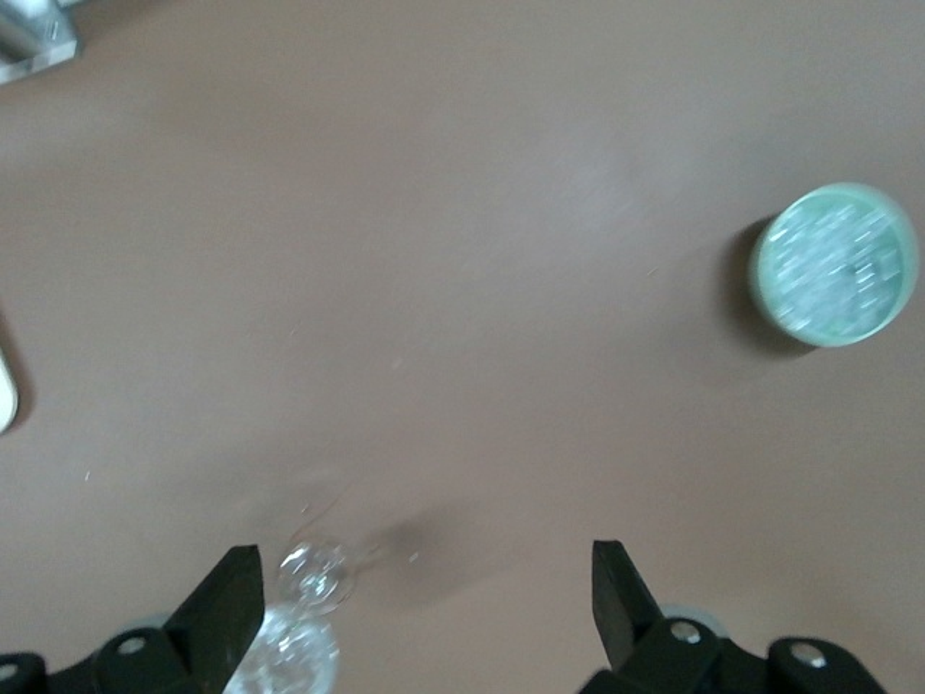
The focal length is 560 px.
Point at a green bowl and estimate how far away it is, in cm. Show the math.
Position in the image: (833, 273)
Edges: (789, 206), (884, 326)
Size in the image = √((884 - 789)² + (326 - 206)²) = 153 px
Real size ≈ 13.2 cm
Depth = focal length · real size / size in the image = 560 · 13.2 / 153 = 48.3 cm
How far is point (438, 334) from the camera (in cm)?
50.8
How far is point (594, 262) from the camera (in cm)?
51.3
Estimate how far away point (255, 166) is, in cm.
49.0
